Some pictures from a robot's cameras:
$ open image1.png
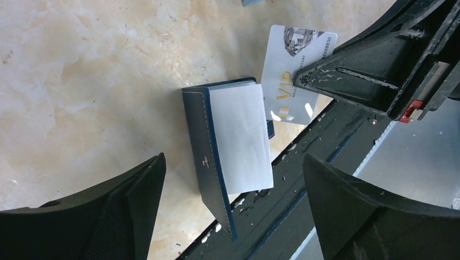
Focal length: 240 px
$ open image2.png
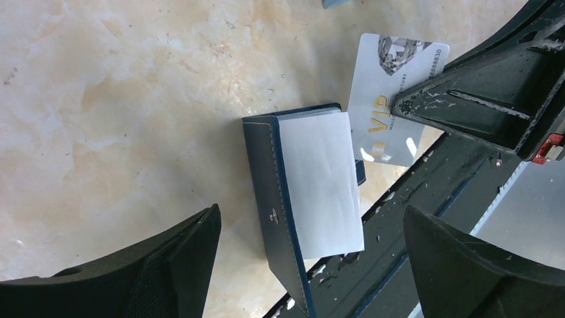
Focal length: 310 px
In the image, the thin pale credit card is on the right.
